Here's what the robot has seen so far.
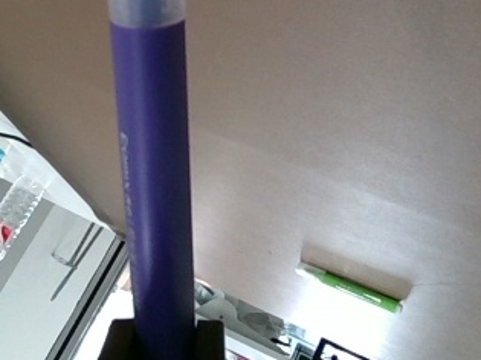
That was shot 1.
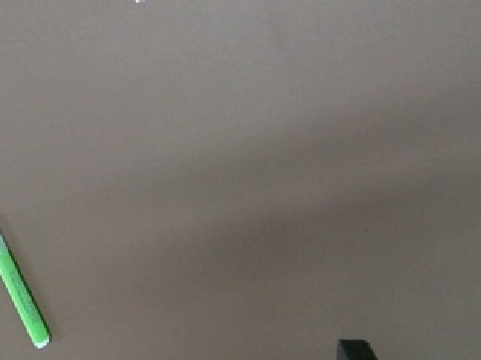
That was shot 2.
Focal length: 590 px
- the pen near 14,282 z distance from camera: 540 mm
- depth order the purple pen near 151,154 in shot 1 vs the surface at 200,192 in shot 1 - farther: the surface at 200,192 in shot 1
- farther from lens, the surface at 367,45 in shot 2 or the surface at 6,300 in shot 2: the surface at 6,300 in shot 2
